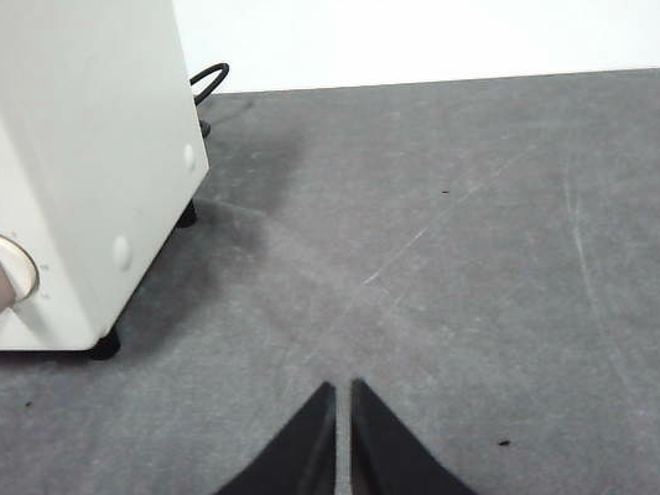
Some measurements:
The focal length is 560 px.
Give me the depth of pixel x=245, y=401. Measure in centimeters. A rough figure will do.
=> Approx. 27 cm.
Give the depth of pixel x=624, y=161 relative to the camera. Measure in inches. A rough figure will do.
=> Approx. 18 in.
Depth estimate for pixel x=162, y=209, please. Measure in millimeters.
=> Approx. 349 mm.
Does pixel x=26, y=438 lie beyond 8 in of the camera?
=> Yep.
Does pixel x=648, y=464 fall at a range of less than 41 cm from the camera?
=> Yep.
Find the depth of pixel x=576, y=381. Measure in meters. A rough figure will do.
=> Approx. 0.27 m.
